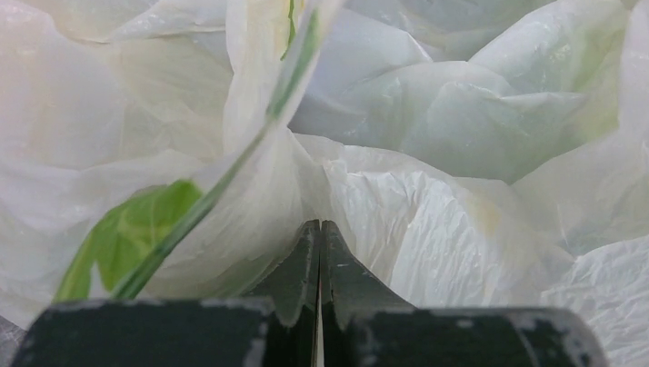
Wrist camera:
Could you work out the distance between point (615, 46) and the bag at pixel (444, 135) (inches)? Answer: 3.3 in
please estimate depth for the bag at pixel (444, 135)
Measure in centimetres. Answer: 17.7 cm
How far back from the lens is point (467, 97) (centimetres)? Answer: 17.1 cm
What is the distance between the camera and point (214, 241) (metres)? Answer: 0.112 m
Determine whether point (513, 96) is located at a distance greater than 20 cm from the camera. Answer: Nope
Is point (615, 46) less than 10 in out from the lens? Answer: Yep
